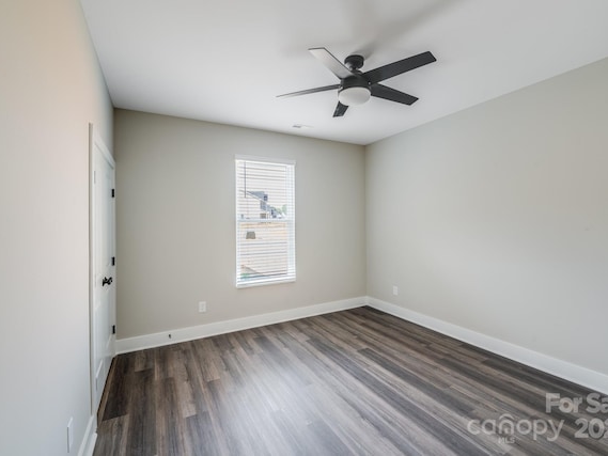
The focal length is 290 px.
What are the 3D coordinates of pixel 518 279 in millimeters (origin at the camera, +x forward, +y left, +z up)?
(2861, -2186, -522)

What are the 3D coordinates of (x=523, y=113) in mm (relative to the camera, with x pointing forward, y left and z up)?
(2803, -2185, 1139)

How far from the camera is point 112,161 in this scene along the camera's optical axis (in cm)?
300

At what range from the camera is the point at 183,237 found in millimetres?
3605

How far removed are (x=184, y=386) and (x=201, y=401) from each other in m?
0.32

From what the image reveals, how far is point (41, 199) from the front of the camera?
1186 millimetres

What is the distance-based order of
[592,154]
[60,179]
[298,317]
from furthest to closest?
[298,317]
[592,154]
[60,179]

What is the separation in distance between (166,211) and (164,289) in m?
0.93

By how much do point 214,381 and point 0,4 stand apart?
8.87 ft

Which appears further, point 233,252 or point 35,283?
point 233,252

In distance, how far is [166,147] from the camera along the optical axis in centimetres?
351

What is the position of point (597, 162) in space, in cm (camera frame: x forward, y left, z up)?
(234, -247, 55)

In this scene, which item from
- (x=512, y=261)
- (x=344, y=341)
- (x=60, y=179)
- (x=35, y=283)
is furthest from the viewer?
(x=344, y=341)

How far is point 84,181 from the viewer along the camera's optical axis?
73.8 inches

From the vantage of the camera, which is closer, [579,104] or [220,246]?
[579,104]

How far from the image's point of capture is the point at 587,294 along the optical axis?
2410mm

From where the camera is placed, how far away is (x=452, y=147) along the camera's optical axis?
3488mm

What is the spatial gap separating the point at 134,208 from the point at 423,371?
3518 millimetres

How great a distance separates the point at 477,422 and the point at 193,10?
3347 millimetres

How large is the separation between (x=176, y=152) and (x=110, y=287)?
1.68m

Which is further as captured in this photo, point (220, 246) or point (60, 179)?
point (220, 246)

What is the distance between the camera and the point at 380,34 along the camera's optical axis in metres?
2.02

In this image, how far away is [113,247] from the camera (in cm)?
317
